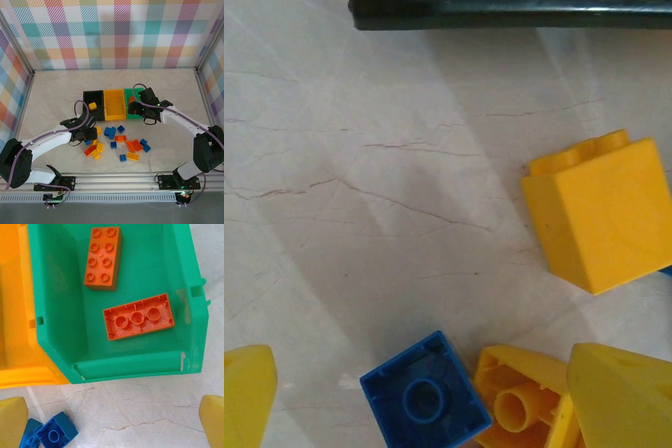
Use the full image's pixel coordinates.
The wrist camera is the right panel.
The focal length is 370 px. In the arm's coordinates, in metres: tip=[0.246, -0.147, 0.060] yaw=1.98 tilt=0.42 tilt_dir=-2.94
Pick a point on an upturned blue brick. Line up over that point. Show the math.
Upturned blue brick: pixel (426, 399)
Spot straight below the gripper: (410, 314)
Gap right in the picture ≈ 0.003 m
Gap up in the picture ≈ -0.023 m
Picture right, in the arm's axes = (cos(yaw), sin(yaw)) = (cos(1.98), sin(1.98)) = (-0.398, 0.917)
Picture up, in the arm's axes = (-sin(yaw), cos(yaw)) = (-0.917, -0.398)
Move = gap right × picture right + gap up × picture up = 0.003 × (-0.398, 0.917) + (-0.023) × (-0.917, -0.398) = (0.020, 0.012) m
New position = tip + move = (0.246, -0.147) + (0.020, 0.012) = (0.266, -0.135) m
Length of the move = √(0.020² + 0.012²) = 0.023 m
Lined up already (within 0.02 m)? 0.023 ≥ 0.02, so no
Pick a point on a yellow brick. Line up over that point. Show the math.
Yellow brick: pixel (606, 214)
Spot straight below the gripper: (410, 314)
Gap right in the picture ≈ 0.055 m
Gap up in the picture ≈ 0.037 m
Picture right, in the arm's axes = (cos(yaw), sin(yaw)) = (cos(1.98), sin(1.98)) = (-0.398, 0.917)
Picture up, in the arm's axes = (-sin(yaw), cos(yaw)) = (-0.917, -0.398)
Move = gap right × picture right + gap up × picture up = 0.055 × (-0.398, 0.917) + 0.037 × (-0.917, -0.398) = (-0.056, 0.036) m
New position = tip + move = (0.246, -0.147) + (-0.056, 0.036) = (0.190, -0.111) m
Length of the move = √((-0.056)² + 0.036²) = 0.067 m
Lined up already (within 0.02 m)? 0.067 ≥ 0.02, so no
